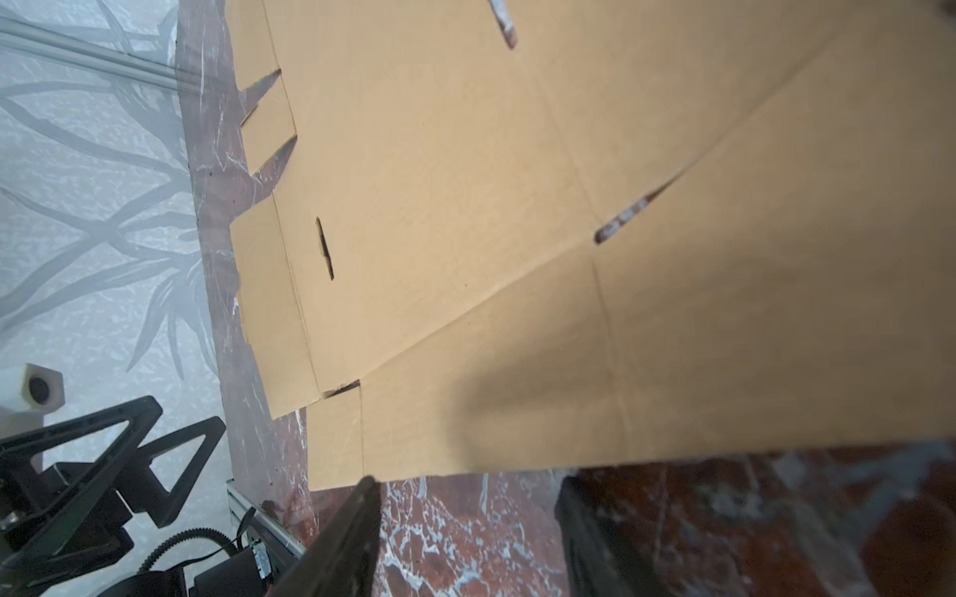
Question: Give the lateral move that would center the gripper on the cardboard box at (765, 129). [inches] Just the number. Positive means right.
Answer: 2.1

